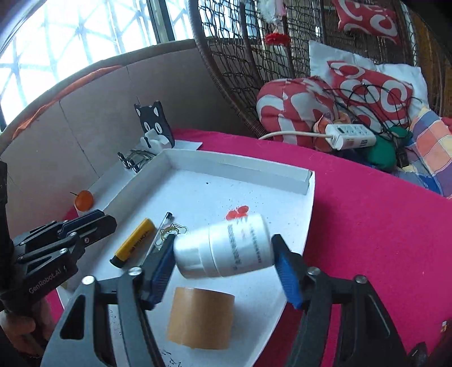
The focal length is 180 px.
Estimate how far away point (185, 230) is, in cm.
21.8
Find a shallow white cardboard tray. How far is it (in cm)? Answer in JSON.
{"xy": [198, 186], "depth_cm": 27.1}
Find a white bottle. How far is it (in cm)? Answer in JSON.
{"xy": [237, 246], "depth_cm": 9.6}
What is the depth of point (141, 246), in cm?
20.9
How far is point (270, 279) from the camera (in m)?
0.156
